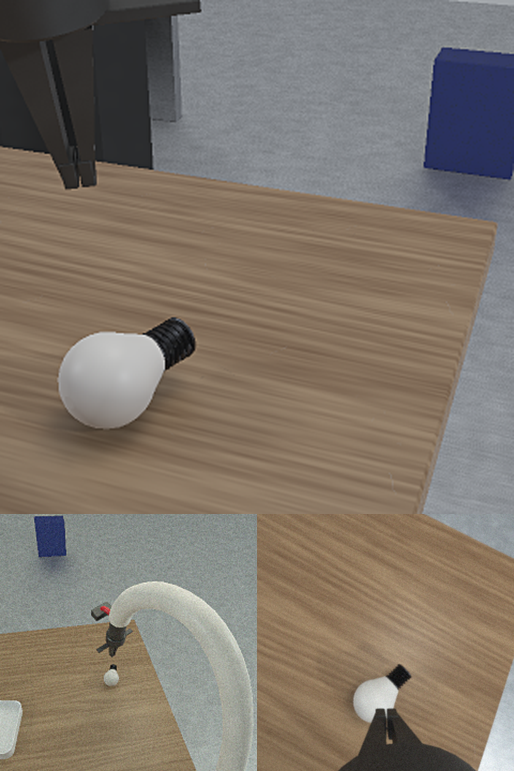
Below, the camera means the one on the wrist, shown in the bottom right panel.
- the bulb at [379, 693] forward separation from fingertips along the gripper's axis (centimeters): 9.8
